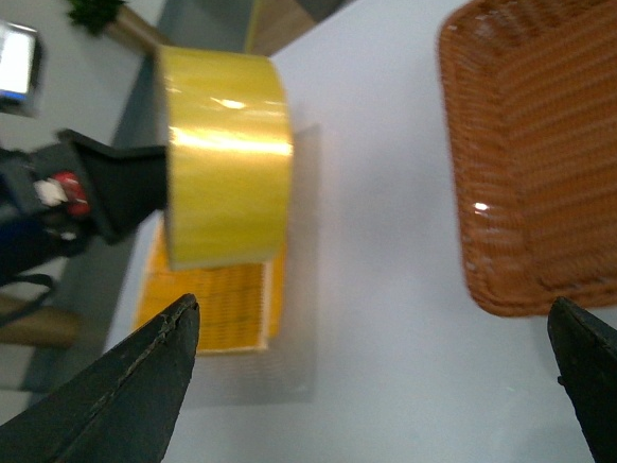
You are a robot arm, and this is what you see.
[request] Give me the range from the camera to the tape. Give it in centimeters.
[reply] Approx. 18 centimetres.
[request] how far to the basket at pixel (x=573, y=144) from the fingertips
Give it in centimeters.
[reply] Approx. 35 centimetres.
[request] right shift needed to reach the tape?
[reply] No.
